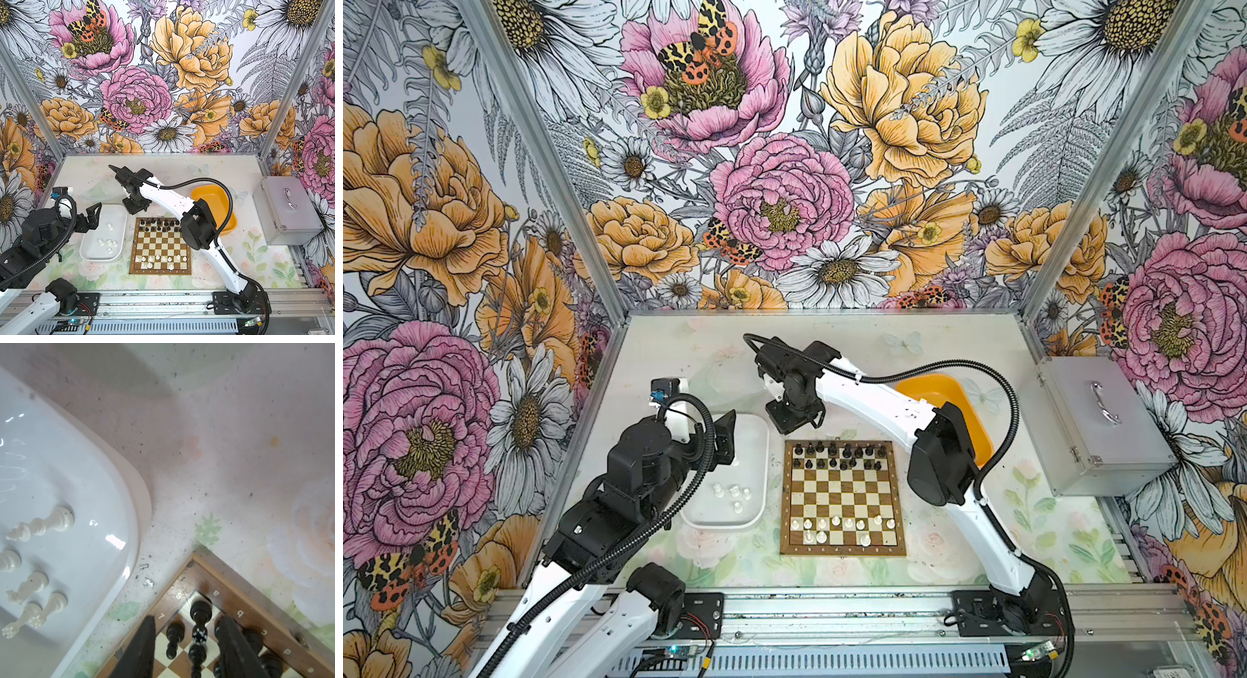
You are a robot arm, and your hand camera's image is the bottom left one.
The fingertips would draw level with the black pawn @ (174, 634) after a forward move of 0.041 metres.
